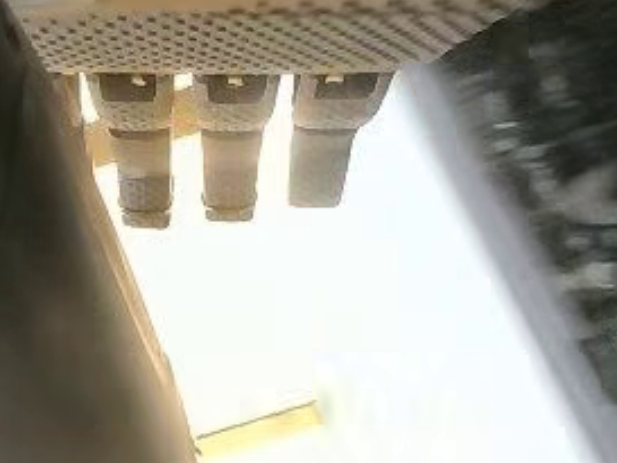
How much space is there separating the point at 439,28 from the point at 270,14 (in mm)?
18

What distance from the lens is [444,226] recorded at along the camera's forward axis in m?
0.421

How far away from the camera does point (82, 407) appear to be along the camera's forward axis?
2.34 inches

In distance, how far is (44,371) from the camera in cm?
5.6

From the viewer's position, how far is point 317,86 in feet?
0.440

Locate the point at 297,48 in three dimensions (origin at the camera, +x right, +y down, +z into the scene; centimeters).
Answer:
(-0.2, -2.1, 8.6)

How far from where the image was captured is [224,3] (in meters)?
0.065

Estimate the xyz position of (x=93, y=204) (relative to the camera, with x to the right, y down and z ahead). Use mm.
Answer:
(-20, -3, 62)

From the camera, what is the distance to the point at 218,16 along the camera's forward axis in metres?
0.077

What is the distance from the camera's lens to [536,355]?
0.356 meters

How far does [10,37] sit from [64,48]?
3.3 centimetres

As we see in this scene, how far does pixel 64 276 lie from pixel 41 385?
0.033ft

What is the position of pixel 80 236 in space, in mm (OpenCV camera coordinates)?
(-20, 0, 58)

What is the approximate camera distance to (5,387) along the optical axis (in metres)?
0.054

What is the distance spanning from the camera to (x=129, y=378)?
6.4cm

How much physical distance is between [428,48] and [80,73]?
2.03 inches
